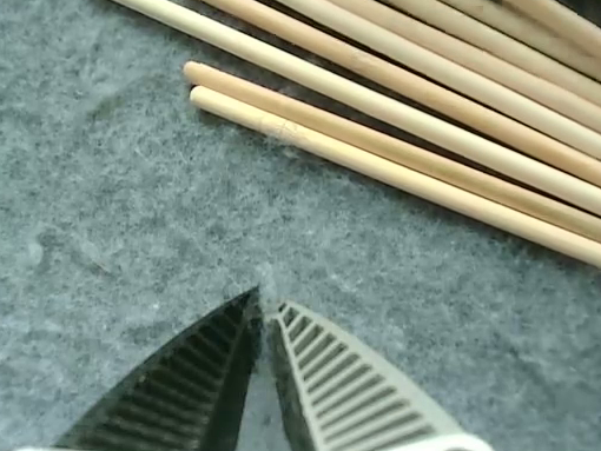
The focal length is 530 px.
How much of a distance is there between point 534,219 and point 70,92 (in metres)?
0.125

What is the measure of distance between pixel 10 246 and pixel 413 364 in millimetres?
110

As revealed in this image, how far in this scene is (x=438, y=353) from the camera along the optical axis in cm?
13.3

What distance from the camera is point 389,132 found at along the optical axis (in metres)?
0.137

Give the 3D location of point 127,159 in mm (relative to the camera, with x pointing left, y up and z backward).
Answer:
(46, 18, -142)

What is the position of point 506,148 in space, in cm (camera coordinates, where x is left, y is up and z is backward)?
(-5.1, 1.9, -13.2)

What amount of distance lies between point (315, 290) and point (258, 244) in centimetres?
1.9

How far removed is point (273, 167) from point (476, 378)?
0.240 ft

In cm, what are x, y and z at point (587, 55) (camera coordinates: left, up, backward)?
(-7.1, 4.2, -13.3)

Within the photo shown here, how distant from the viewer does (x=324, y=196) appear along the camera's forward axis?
0.138 metres

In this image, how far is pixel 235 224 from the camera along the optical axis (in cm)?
13.9

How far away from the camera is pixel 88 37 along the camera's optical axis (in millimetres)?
146

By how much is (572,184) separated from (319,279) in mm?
65

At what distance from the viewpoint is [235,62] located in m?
0.143

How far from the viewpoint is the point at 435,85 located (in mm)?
134

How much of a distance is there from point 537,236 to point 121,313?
106 mm

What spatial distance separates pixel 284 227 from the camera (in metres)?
0.138

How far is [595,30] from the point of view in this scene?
13.3cm
